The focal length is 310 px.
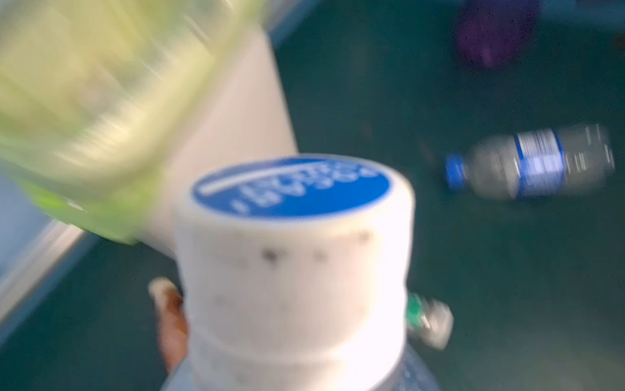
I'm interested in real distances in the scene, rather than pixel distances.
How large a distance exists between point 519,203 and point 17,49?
0.542 meters

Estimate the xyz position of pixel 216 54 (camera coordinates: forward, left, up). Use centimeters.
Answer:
(21.1, 6.4, 8.6)

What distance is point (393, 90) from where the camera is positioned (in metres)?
0.500

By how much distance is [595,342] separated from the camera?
0.312 m

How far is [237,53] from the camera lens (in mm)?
242

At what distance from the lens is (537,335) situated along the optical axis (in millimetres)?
322

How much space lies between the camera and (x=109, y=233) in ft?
0.806

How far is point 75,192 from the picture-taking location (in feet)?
0.628

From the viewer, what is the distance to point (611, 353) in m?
0.305

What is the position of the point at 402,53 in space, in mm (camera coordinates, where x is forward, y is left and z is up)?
(530, -139, 207)

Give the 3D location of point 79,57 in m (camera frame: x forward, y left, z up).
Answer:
(0.323, 0.244, 0.133)

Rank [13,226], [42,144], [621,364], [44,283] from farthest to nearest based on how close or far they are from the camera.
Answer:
[44,283] > [13,226] > [621,364] > [42,144]

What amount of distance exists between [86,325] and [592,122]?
2.334 ft

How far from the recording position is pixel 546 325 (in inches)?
12.79

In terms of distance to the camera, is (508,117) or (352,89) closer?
(508,117)

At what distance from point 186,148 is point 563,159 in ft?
1.271

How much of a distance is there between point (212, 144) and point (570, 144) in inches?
14.87

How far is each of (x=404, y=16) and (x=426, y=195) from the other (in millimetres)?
318

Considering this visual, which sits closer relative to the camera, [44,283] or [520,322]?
[520,322]

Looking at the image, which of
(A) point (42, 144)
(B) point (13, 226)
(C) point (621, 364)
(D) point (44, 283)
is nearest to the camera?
(A) point (42, 144)

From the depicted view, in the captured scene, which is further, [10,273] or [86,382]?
[10,273]

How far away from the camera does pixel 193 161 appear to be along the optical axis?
0.236m

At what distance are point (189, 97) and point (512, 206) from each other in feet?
1.213
